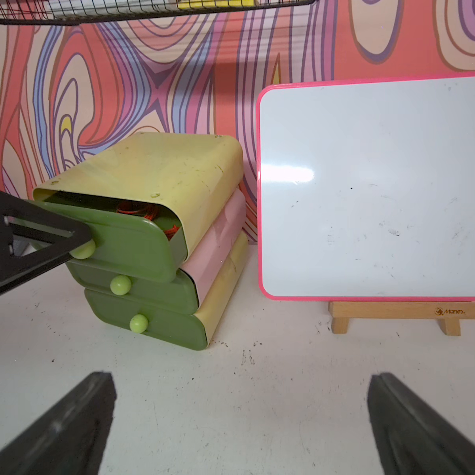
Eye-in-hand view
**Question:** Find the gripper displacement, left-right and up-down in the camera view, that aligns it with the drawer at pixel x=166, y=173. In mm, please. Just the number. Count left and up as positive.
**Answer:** 93, 13

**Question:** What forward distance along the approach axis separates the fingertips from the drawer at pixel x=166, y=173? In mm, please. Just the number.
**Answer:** 239

